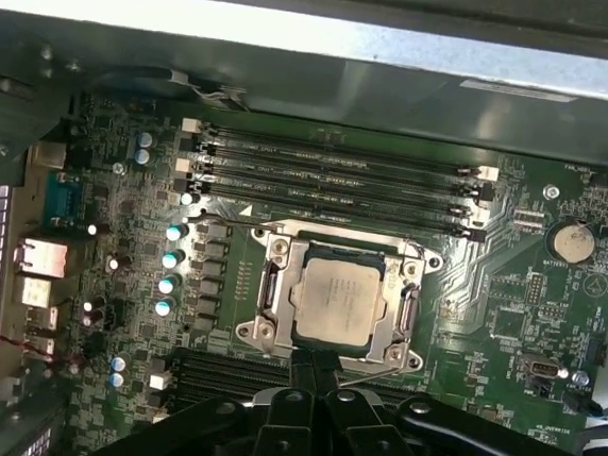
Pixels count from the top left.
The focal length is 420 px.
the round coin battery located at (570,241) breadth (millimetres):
24
